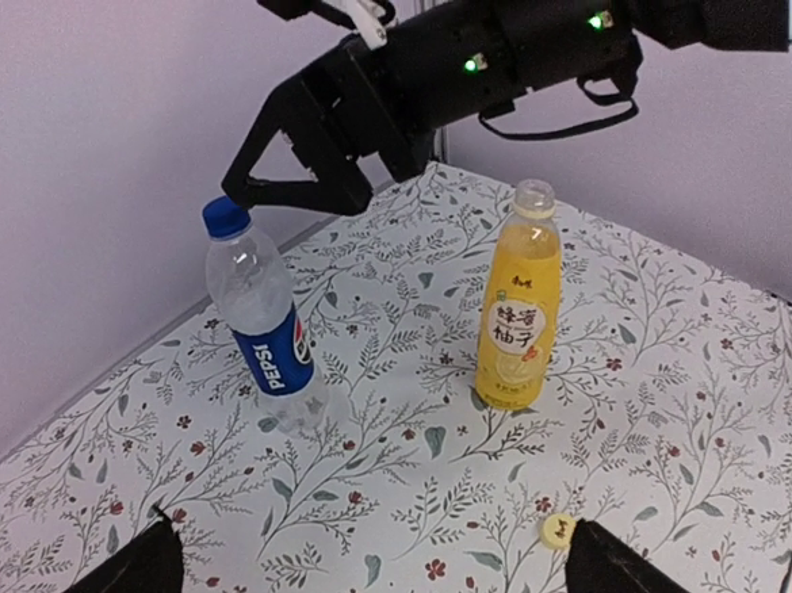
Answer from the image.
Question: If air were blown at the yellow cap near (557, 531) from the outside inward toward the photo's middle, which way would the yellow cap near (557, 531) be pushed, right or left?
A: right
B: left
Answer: B: left

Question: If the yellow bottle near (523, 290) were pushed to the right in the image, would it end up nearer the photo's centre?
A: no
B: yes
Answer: A: no

